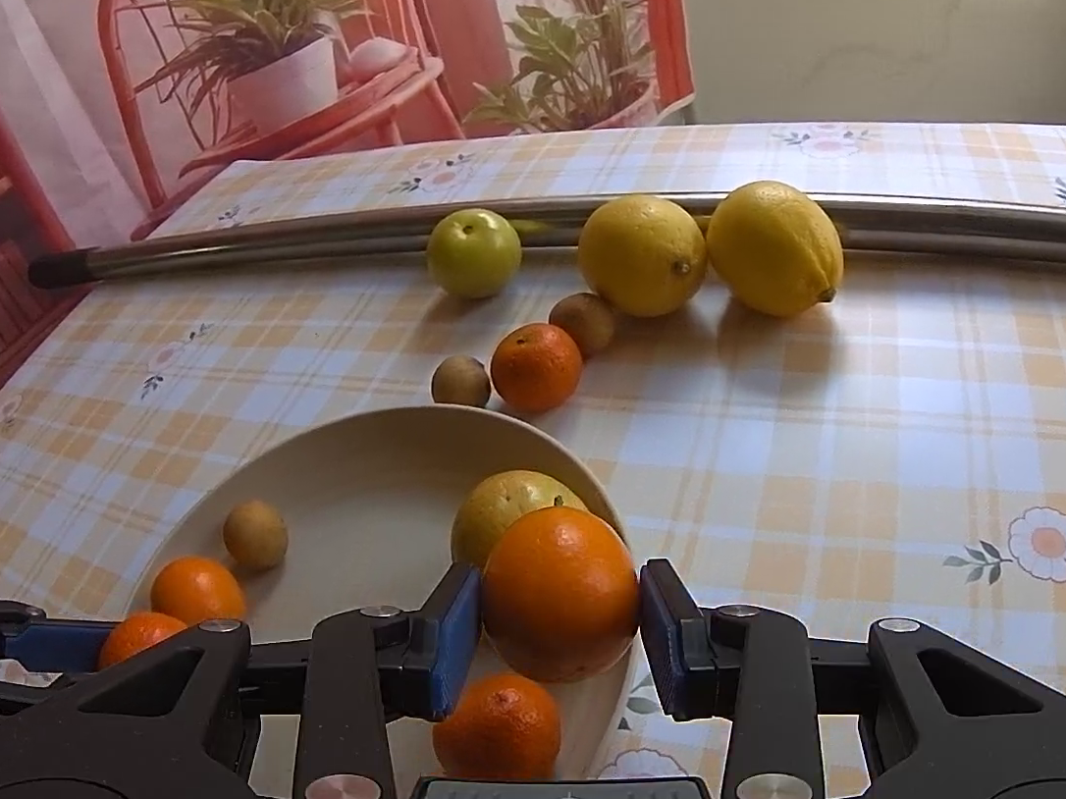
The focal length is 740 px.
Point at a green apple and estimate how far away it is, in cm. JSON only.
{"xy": [476, 249], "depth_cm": 35.7}
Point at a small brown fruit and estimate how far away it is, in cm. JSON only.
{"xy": [580, 316], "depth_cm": 31.6}
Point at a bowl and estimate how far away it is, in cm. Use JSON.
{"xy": [367, 493], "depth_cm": 29.0}
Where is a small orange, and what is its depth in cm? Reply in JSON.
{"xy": [504, 727], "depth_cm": 17.8}
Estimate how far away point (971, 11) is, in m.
1.073
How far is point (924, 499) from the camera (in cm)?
23.4
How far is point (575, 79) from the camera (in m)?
1.068
